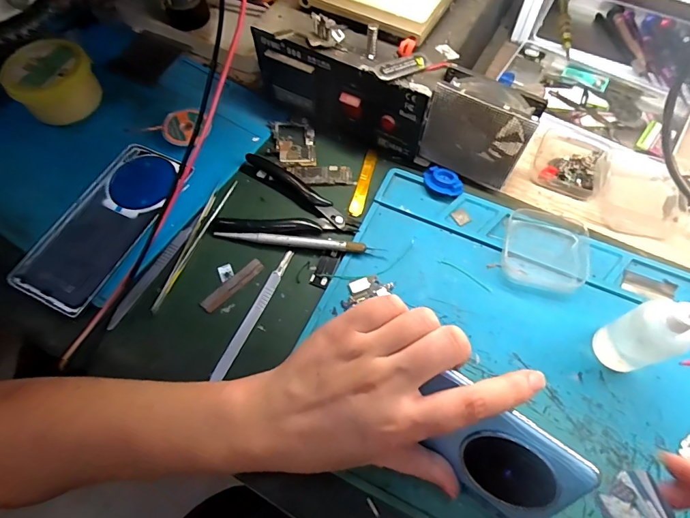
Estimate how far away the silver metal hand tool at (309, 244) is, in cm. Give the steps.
Opposite edges: (212, 234), (385, 249)
Physical size across the line of sight ≈ 14.7 cm
Apparent size = √((385 - 212)² + (249 - 234)²) = 174 px
Focal length ≈ 430 px
Distance from the camera = focal length · physical size / apparent size = 430 · 14.7 / 174 = 36.3 cm
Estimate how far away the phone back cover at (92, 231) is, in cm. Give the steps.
Opposite edges: (164, 156), (38, 301)
Physical size across the line of sight ≈ 16.6 cm
Apparent size = √((164 - 38)² + (301 - 156)²) = 192 px
Distance from the camera = focal length · physical size / apparent size = 430 · 16.6 / 192 = 37.2 cm
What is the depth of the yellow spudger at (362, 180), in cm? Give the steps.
Opposite edges: (371, 150), (353, 217)
Physical size across the line of sight ≈ 6.4 cm
Apparent size = √((371 - 353)² + (217 - 150)²) = 69 px
Distance from the camera = focal length · physical size / apparent size = 430 · 6.4 / 69 = 39.9 cm
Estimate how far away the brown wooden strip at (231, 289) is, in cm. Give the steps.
Opposite edges: (203, 309), (260, 262)
Physical size across the line of sight ≈ 6.1 cm
Apparent size = √((260 - 203)² + (309 - 262)²) = 74 px
Distance from the camera = focal length · physical size / apparent size = 430 · 6.1 / 74 = 35.4 cm
